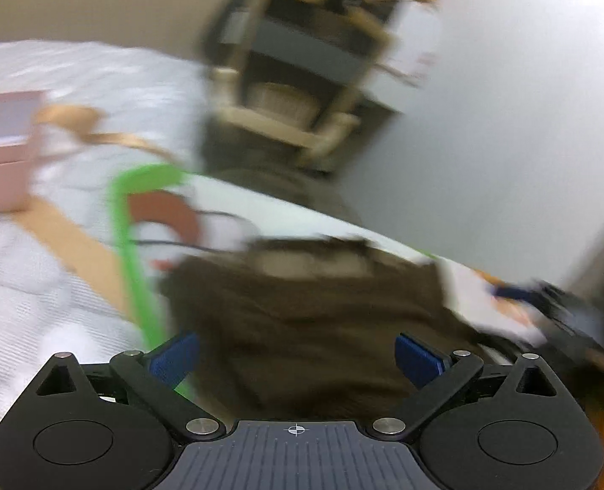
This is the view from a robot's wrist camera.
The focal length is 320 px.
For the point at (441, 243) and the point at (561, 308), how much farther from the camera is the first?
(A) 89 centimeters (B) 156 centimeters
A
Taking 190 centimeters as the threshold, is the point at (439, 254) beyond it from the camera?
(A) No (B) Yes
A
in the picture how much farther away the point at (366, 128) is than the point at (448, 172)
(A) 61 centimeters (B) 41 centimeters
A
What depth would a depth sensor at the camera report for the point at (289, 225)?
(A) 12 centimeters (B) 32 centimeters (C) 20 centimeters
B
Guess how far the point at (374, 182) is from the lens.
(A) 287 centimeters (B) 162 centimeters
B
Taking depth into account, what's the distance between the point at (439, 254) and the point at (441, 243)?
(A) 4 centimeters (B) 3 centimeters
A
